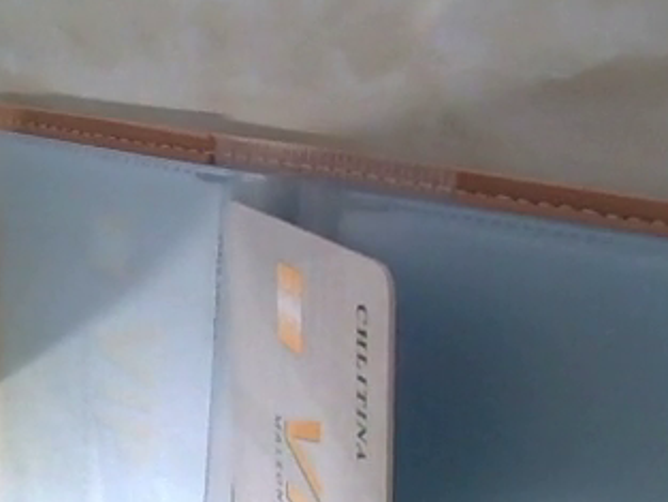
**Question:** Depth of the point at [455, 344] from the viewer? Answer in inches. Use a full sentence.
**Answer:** In camera coordinates, the point at [455, 344] has a depth of 4.8 in.

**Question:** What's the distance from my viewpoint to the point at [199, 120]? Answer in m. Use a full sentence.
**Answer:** The point at [199, 120] has a depth from the camera of 0.146 m.

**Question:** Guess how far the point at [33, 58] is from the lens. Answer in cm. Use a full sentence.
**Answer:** The point at [33, 58] sits 16.4 cm from the camera.

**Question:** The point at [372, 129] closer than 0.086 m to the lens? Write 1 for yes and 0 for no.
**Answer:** 0

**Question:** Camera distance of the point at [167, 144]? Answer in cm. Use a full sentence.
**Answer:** The point at [167, 144] appears at a camera distance of 15.0 cm.

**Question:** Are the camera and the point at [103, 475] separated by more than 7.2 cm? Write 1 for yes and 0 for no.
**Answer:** 1

